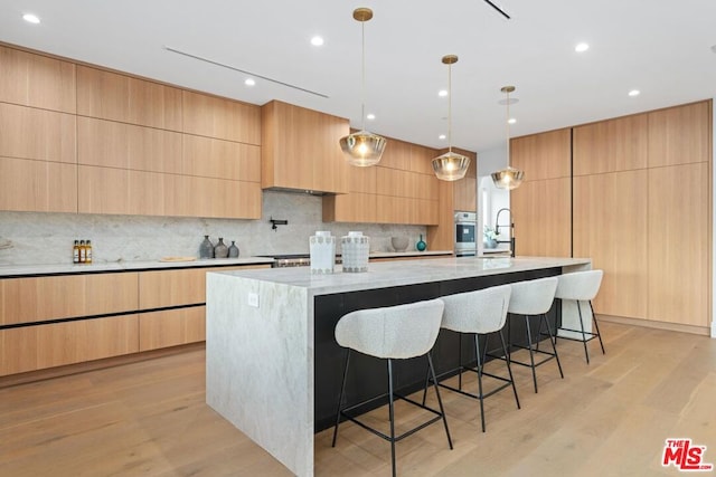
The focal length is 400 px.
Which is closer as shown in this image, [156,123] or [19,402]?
[19,402]

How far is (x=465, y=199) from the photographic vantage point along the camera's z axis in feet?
24.1

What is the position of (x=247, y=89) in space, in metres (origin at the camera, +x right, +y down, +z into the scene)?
(-1.19, -1.60, 4.30)

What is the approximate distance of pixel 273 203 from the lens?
17.4 feet

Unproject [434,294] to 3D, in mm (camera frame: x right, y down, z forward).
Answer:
(555, 405, 2891)

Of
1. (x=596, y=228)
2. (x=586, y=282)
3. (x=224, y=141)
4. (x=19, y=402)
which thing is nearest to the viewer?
(x=19, y=402)

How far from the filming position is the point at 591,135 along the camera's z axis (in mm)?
5543

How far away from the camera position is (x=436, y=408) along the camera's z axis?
105 inches

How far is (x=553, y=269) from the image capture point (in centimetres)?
438

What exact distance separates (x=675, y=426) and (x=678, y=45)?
299 centimetres

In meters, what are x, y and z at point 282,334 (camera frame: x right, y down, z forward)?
(-0.37, 0.48, 1.98)

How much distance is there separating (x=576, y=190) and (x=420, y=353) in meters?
4.81

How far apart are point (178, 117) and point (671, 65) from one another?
485cm

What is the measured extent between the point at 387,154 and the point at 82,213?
4195 mm

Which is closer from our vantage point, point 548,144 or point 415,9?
point 415,9

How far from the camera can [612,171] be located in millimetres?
5332

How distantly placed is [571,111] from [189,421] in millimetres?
5301

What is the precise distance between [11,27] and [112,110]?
2.96 feet

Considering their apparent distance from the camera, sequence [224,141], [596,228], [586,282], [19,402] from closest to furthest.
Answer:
1. [19,402]
2. [586,282]
3. [224,141]
4. [596,228]

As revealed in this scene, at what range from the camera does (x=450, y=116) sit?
5.02m

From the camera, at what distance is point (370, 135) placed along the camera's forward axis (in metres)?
2.93

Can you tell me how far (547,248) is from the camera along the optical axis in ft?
19.8
